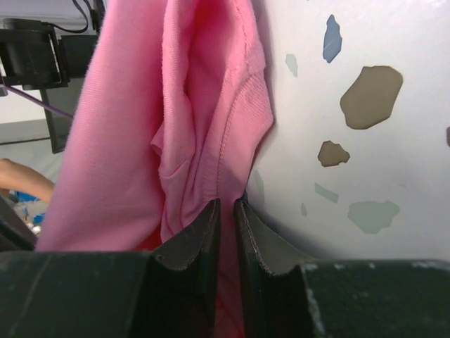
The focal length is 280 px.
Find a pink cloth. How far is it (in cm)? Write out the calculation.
Location: (163, 142)
Endpoints: (67, 146), (248, 170)
Size in the image = √((248 - 67)² + (170 - 146)²) = 183 px
Real size ≈ 7.7 cm
Distance = focal length · real size / size in the image = 280 · 7.7 / 183 = 11.8 cm
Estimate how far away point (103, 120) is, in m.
0.11
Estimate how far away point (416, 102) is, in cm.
6.2
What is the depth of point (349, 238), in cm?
8.8
